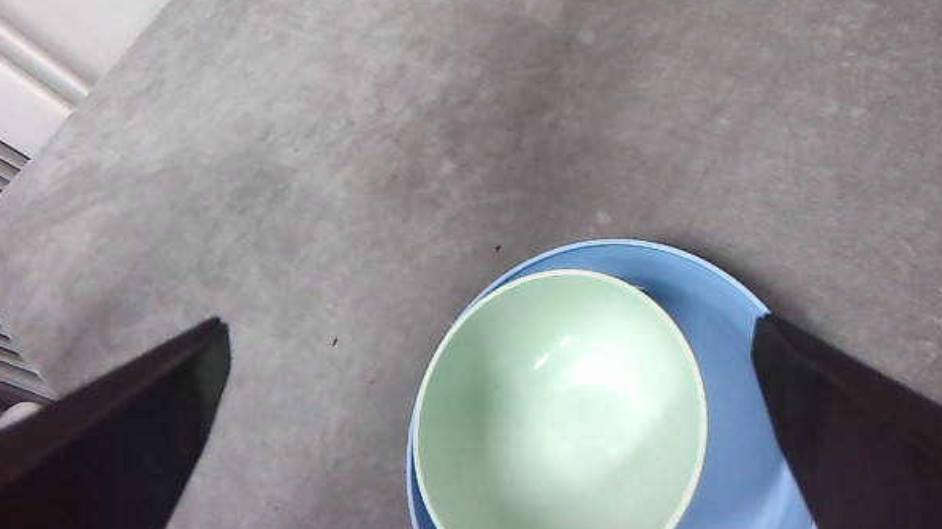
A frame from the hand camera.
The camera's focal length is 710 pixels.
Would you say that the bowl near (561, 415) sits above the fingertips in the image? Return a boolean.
False

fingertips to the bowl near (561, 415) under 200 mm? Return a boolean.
False

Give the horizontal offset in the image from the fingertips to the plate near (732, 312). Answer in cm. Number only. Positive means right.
12

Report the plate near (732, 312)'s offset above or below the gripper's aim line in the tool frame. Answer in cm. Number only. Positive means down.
12

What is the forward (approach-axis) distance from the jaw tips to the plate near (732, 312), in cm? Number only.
19

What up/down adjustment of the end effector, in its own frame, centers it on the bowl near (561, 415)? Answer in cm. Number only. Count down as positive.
18

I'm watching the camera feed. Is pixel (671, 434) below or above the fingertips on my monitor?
Below

